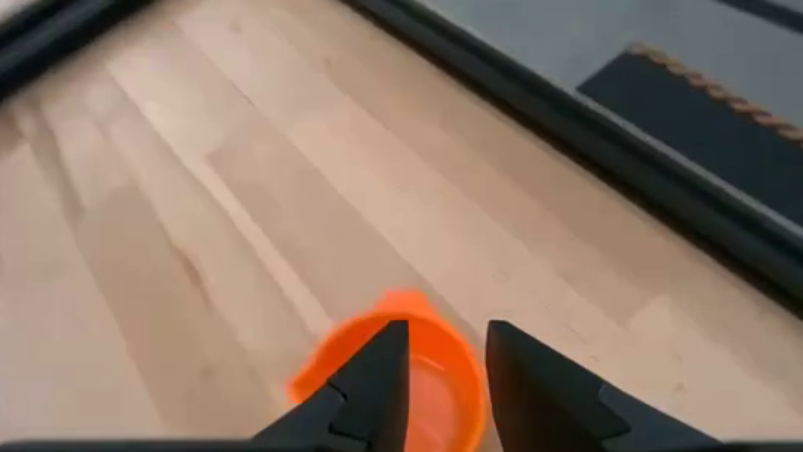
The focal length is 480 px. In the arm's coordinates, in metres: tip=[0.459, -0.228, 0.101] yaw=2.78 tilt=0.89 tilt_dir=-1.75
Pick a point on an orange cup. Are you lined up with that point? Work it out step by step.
Orange cup: at (446, 380)
Spot straight below the gripper: (480, 410)
Error right in the image ≈ -0.011 m
Error up in the image ≈ 0.012 m
Image right, in the arm's axes = (cos(yaw), sin(yaw)) = (cos(2.78), sin(2.78)) = (-0.935, 0.354)
Image up, in the arm's axes = (-sin(yaw), cos(yaw)) = (-0.354, -0.935)
Move = error right * image right + error up * image up = -0.011 * (-0.935, 0.354) + 0.012 * (-0.354, -0.935) = (0.006, -0.015) m
New position = tip + move = (0.459, -0.228) + (0.006, -0.015) = (0.465, -0.243) m
Distance to move = sqrt(0.006^2 + (-0.015)^2) = 0.016 m
Lined up (within 0.02 m)? 0.016 < 0.02, so yes
